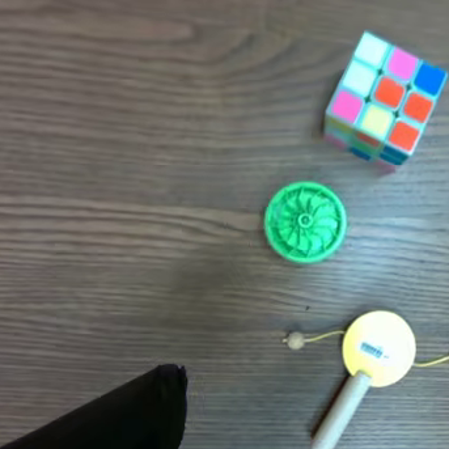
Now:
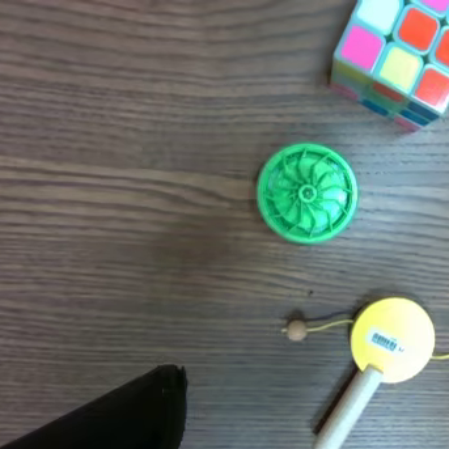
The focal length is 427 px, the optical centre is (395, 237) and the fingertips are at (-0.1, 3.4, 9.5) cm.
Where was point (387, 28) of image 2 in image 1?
[365, 92]
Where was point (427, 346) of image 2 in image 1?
[409, 353]
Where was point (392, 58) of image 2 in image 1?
[370, 113]
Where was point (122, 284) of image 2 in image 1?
[148, 303]
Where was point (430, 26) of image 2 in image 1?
[398, 90]
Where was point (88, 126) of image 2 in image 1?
[128, 173]
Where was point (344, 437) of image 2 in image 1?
[338, 437]
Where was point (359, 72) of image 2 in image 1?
[345, 125]
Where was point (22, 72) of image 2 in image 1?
[79, 131]
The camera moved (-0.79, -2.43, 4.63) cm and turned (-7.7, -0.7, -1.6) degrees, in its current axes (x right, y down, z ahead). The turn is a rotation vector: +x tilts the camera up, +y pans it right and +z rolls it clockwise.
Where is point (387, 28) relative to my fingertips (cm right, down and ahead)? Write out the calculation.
Match in image 1: (365, 92)
Lens distortion: small
Without the rotation = (365, 92) rotated by (7.7, 0.7, 1.6) degrees = (374, 24)
Parallax in x = 374 - 387 = -13 px
Pixels from centre = 374 - 395 = -21 px
Depth = (focal length * move right - pixels from centre * move ahead) / parallax = (427 * (-0.79) - (-21) * 4.63) / (-13) = (-337.33 - (-97.23)) / (-13) = -240.1 / (-13) = 18.5 cm
Right of the camera = (x - centre x) * depth / focal length = (387 - 395) * 18.5 / 427 = -0.3 cm
Down from the camera = (y - centre y) * depth / focal length = (28 - 237) * 18.5 / 427 = -9.1 cm
From the fingertips = (right, down, depth) - fingertips = (-0.3, -9.1, 18.5) - (-0.1, 3.4, 9.5) = (-0.2, -12.5, 9.0) cm
Would closing now pinch that exact spot? no
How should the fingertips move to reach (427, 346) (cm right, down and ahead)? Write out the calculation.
Match in image 1: (409, 353)
Lens distortion: small
Without the rotation = (409, 353) rotated by (7.7, 0.7, 1.6) degrees = (411, 294)
Parallax in y = 294 - 346 = -52 px
Pixels from centre = 294 - 237 = 57 px
Depth = (focal length * move down - pixels from centre * move ahead) / parallax = (427 * (-2.43) - 57 * 4.63) / (-52) = (-1037.61 - 263.91) / (-52) = -1301.52 / (-52) = 25.0 cm
Right of the camera = (x - centre x) * depth / focal length = (427 - 395) * 25.0 / 427 = 1.9 cm
Down from the camera = (y - centre y) * depth / focal length = (346 - 237) * 25.0 / 427 = 6.4 cm
From the fingertips = (right, down, depth) - fingertips = (1.9, 6.4, 25.0) - (-0.1, 3.4, 9.5) = (2.0, 3.0, 15.5) cm
Would closing now pinch that exact spot? no
